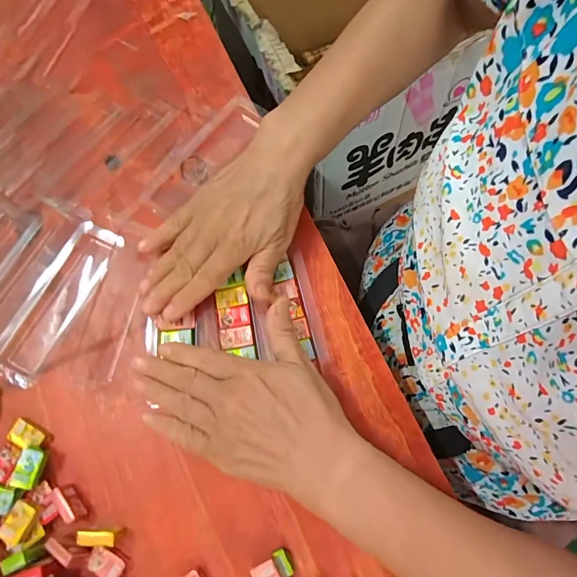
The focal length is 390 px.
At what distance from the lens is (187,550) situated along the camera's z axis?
0.261m

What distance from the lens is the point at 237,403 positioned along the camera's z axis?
24.6cm

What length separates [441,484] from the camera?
10.02 inches

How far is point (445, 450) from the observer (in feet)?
1.027

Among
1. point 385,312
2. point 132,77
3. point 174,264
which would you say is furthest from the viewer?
point 132,77

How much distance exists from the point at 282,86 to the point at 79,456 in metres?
0.429

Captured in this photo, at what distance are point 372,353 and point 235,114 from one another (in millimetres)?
254

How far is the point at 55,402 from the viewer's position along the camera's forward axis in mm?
299

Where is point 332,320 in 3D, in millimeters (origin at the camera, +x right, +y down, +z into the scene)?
(36, 27, 312)

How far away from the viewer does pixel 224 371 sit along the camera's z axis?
0.265 metres

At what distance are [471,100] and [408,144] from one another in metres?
0.373

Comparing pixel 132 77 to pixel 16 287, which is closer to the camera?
pixel 16 287

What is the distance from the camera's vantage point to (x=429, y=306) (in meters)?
0.258

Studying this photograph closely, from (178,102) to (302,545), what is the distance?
39.5 centimetres

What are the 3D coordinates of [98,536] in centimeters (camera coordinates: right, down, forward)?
(-12.8, 16.8, 25.4)

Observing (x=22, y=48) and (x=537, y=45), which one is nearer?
(x=537, y=45)

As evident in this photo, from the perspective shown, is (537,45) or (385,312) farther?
(385,312)

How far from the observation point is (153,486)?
28.0 cm

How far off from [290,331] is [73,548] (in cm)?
20.5

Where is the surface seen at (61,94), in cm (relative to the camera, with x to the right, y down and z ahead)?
(-21.6, -18.4, 39.6)

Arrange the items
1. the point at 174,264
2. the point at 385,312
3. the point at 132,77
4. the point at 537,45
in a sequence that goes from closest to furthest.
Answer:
the point at 537,45
the point at 174,264
the point at 385,312
the point at 132,77

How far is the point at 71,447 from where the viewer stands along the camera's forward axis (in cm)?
28.8

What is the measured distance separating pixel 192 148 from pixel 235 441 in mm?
267
